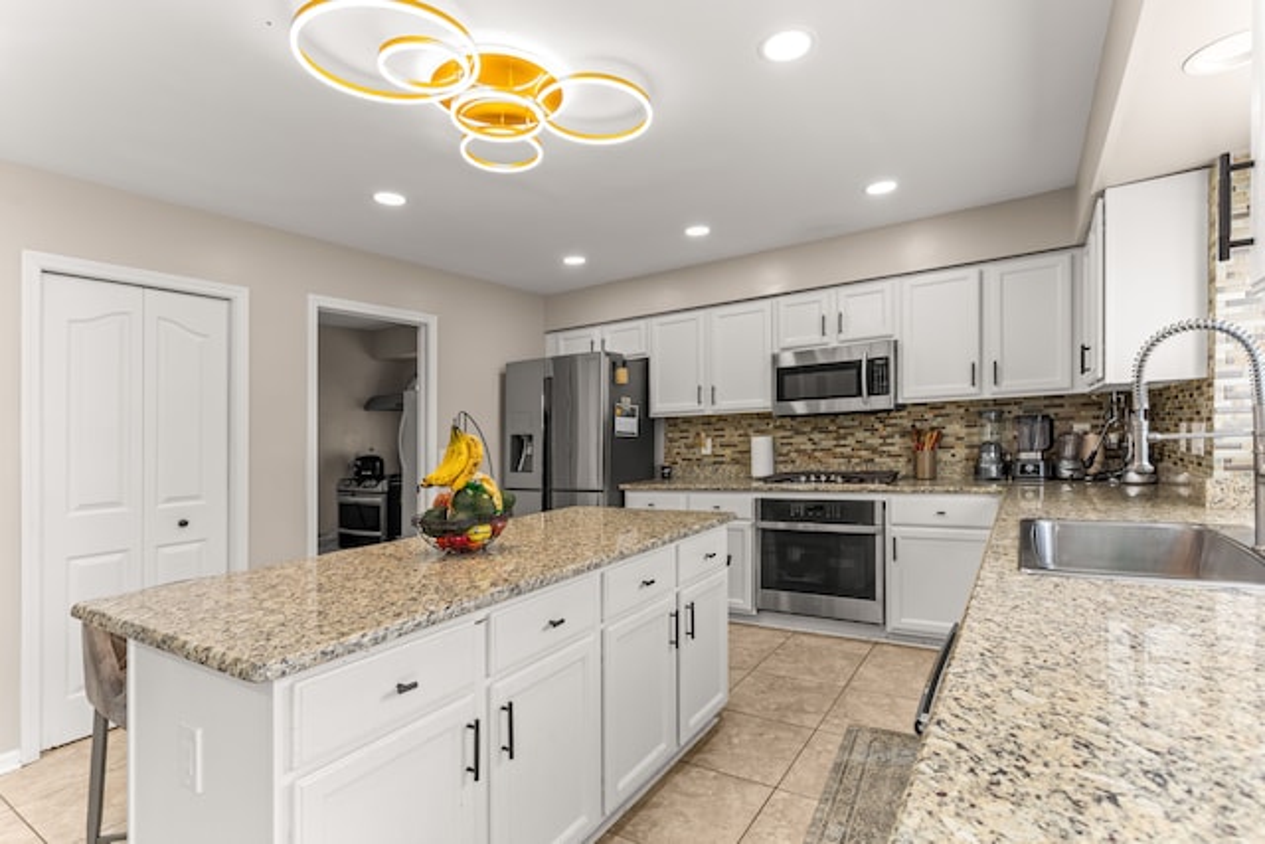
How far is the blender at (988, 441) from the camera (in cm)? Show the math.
Edge pixels: (991, 409), (990, 481)
Physical span ~ 40.8 cm
Span in pixels = sqrt((991 - 990)**2 + (481 - 409)**2) = 72 px
Focal length ~ 660 px
Depth = focal length * physical span / span in pixels = 660 * 40.8 / 72 = 374.0 cm
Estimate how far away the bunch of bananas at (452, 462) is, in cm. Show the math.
Edge pixels: (460, 427), (426, 488)
Physical span ~ 20.7 cm
Span in pixels = sqrt((460 - 426)**2 + (488 - 427)**2) = 70 px
Depth = focal length * physical span / span in pixels = 660 * 20.7 / 70 = 195.2 cm
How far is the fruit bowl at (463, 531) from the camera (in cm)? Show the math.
Edge pixels: (417, 525), (507, 523)
Physical span ~ 25.7 cm
Span in pixels = sqrt((507 - 417)**2 + (525 - 523)**2) = 90 px
Depth = focal length * physical span / span in pixels = 660 * 25.7 / 90 = 188.5 cm
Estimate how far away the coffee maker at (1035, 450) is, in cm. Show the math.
Edge pixels: (1035, 412), (1030, 480)
Physical span ~ 37.6 cm
Span in pixels = sqrt((1035 - 1030)**2 + (480 - 412)**2) = 68 px
Depth = focal length * physical span / span in pixels = 660 * 37.6 / 68 = 364.9 cm
